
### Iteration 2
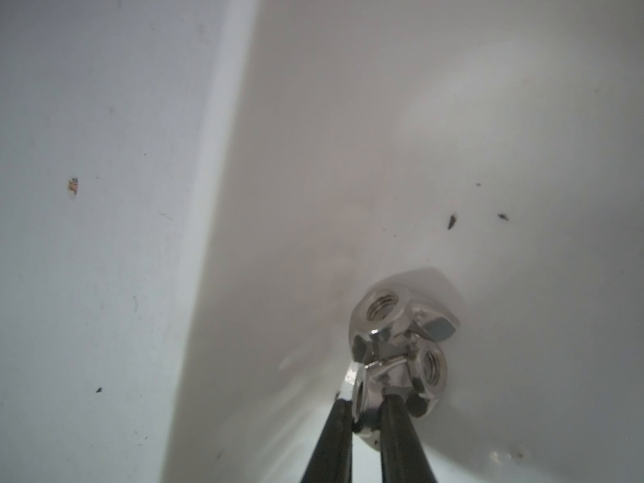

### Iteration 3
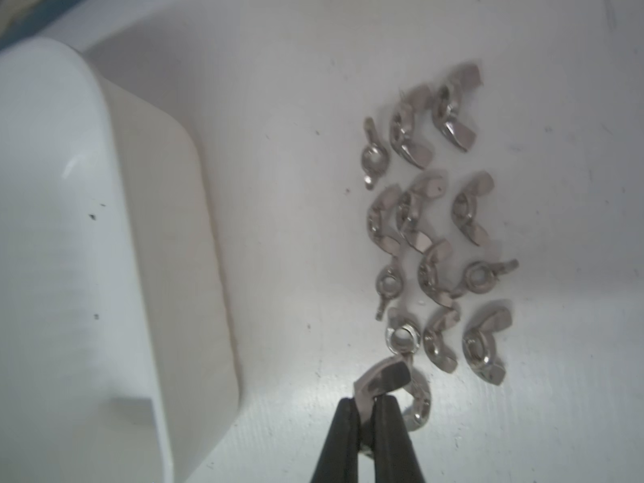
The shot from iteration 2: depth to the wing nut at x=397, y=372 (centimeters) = 9
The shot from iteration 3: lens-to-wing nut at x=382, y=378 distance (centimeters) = 10
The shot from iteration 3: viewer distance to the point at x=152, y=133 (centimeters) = 15
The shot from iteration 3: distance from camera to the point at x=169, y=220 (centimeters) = 15
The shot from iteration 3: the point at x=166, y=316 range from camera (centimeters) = 14
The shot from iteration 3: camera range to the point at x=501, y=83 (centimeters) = 13
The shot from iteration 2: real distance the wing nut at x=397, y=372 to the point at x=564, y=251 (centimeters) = 6
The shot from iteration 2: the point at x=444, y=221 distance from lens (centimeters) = 9
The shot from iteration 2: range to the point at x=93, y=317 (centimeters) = 16
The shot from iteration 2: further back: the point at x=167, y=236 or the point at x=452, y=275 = point at x=167, y=236
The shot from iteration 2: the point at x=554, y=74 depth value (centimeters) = 7
